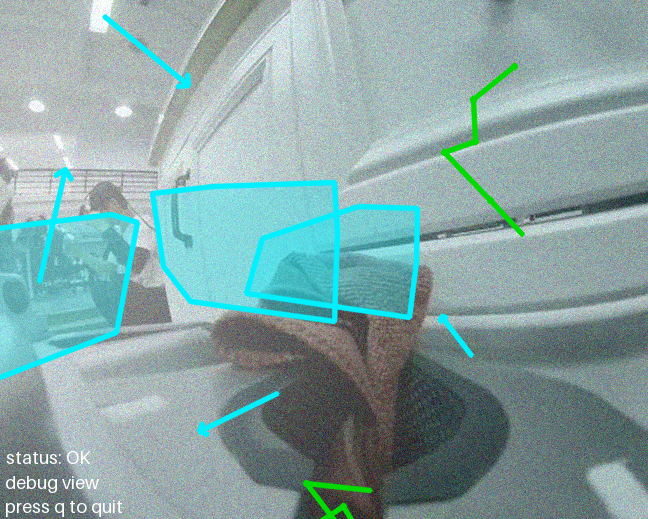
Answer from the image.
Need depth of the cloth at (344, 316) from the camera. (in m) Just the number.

0.093

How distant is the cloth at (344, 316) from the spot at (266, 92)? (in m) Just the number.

0.189

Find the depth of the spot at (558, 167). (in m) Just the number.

0.045

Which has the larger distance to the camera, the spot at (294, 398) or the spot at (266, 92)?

spot at (266, 92)

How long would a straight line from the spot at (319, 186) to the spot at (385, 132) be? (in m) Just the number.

0.049

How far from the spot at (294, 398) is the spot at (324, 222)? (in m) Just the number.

0.089

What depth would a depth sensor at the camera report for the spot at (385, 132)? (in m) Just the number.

0.095

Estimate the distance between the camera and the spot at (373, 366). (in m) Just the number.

0.085

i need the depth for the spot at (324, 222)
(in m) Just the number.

0.128

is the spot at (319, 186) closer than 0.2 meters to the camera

yes

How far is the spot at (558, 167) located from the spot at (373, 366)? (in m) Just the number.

0.104

